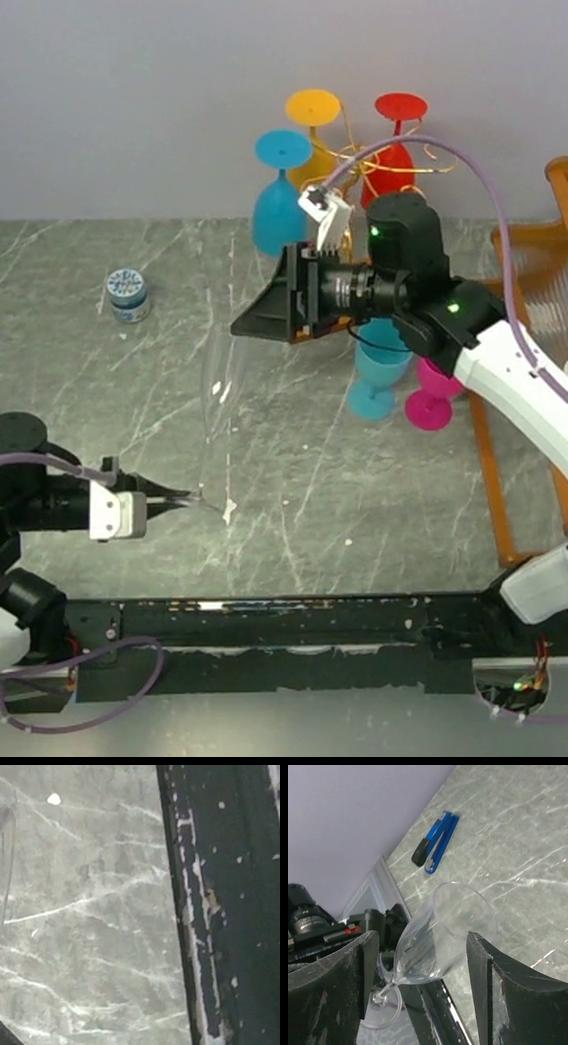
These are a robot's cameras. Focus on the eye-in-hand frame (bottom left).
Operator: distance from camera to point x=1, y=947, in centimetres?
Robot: 37.0 cm
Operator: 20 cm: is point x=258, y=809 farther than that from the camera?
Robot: Yes
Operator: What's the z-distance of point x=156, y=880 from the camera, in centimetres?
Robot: 38.0 cm
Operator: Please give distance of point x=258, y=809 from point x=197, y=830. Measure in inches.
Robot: 1.5 in
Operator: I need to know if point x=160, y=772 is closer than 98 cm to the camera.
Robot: Yes
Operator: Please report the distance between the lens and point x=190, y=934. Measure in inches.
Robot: 14.3 in
